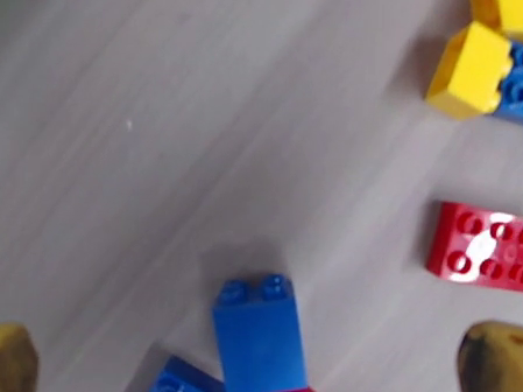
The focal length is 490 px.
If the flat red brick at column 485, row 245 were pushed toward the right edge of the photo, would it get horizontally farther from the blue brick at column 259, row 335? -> yes
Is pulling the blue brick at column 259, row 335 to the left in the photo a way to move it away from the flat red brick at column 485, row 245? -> yes
